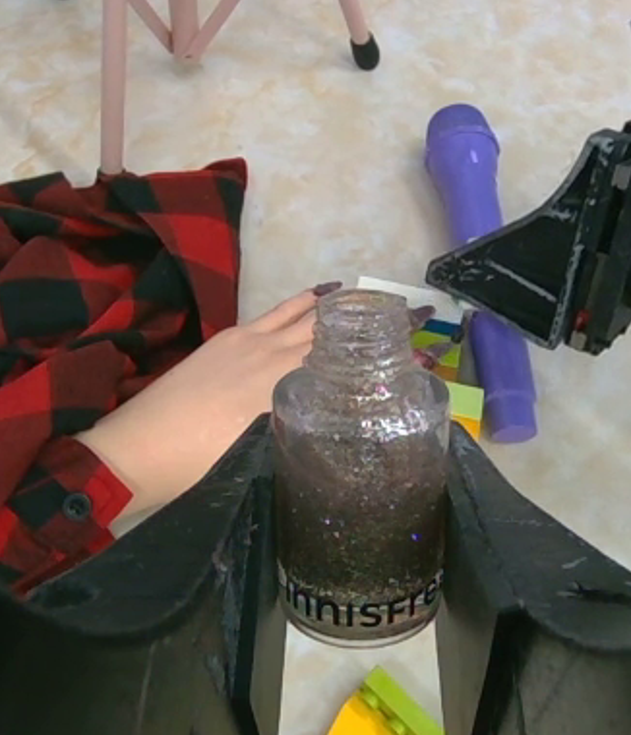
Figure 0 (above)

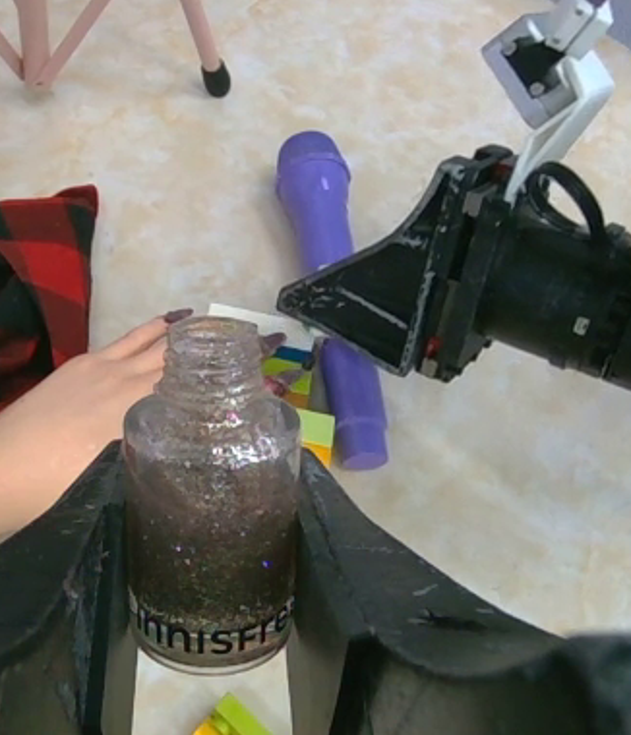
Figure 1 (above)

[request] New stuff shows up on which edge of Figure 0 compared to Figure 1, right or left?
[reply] left
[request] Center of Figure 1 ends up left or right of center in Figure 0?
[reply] right
